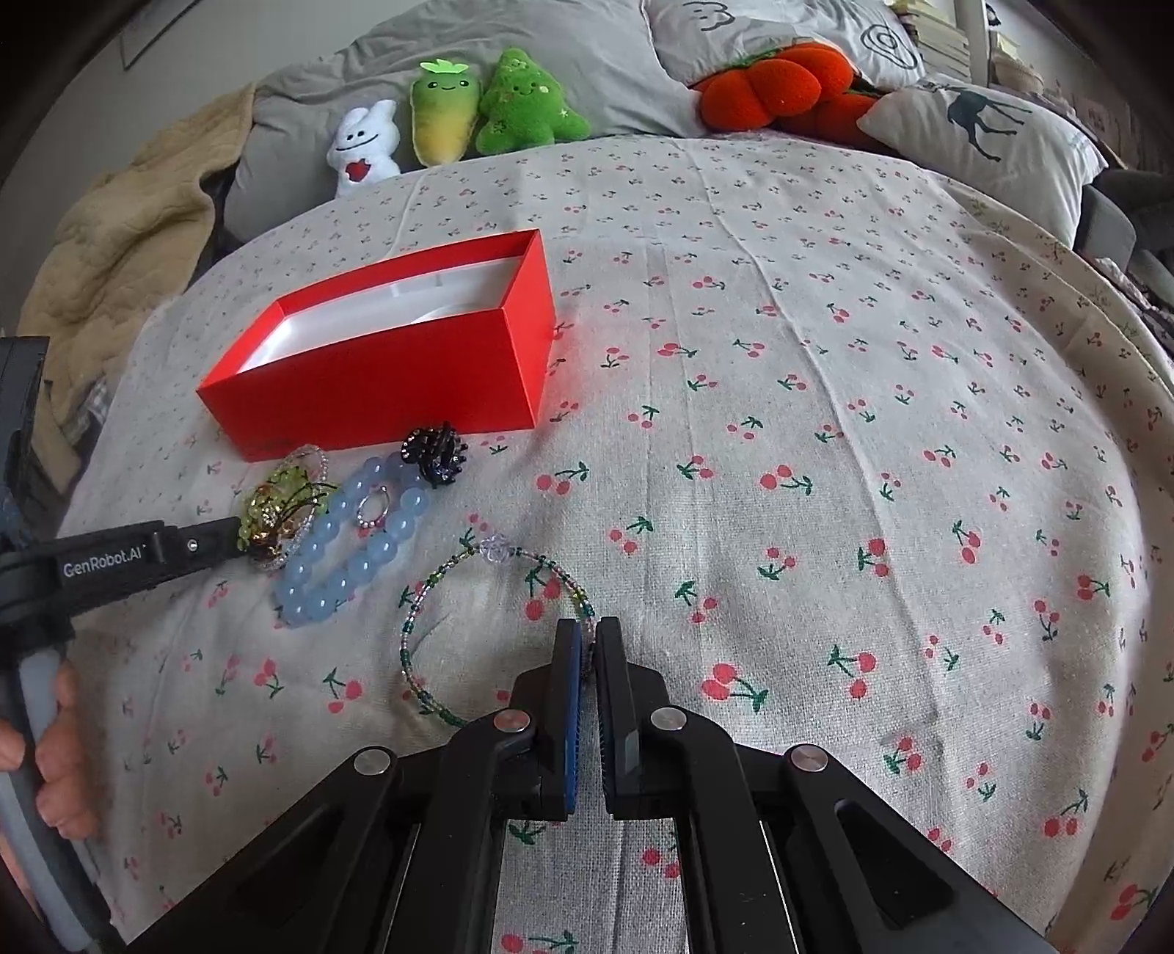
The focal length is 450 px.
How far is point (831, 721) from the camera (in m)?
0.098
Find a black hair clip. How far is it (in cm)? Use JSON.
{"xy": [434, 448], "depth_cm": 16.1}
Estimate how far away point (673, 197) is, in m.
0.326
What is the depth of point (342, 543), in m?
0.162
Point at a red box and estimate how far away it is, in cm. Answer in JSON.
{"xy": [417, 339], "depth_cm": 14.8}
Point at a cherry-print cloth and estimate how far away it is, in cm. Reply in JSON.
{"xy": [853, 442], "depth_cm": 15.5}
